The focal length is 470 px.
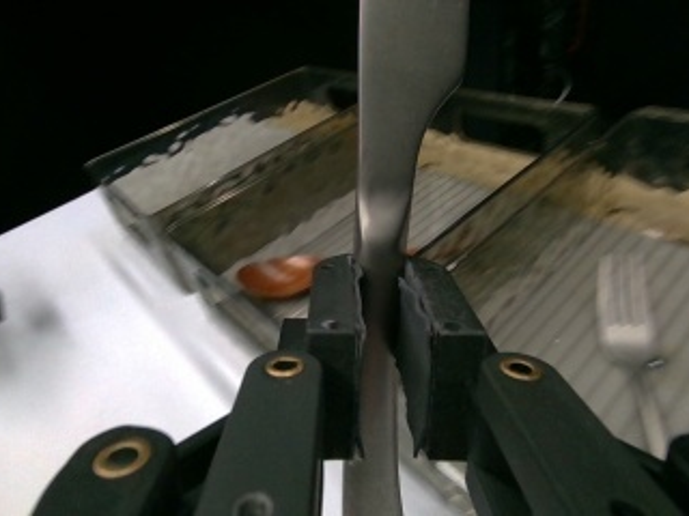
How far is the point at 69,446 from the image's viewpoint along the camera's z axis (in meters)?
0.275

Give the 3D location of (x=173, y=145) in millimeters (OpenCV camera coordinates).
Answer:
(-173, -114, 465)

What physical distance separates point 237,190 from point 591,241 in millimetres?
253

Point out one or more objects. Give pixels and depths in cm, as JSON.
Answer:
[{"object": "fork", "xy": [625, 312], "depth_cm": 27.3}, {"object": "flat metal handle", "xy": [397, 162], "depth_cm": 9.4}]

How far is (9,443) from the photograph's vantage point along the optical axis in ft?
0.936

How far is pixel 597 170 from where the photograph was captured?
31.9 cm

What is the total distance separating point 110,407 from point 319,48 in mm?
911

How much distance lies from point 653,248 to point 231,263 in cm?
29.9

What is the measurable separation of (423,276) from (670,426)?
7.88 inches

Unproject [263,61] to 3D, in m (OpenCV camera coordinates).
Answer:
(-0.161, -0.391, 0.921)

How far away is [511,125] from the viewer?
37.0 centimetres

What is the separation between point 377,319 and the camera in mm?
98

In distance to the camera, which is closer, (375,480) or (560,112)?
(375,480)

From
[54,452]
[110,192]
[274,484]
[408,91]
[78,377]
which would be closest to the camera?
[274,484]

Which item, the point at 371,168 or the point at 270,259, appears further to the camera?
the point at 270,259

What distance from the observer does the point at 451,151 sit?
42.5 cm

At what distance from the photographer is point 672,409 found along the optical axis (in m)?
0.226

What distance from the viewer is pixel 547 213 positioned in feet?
0.975
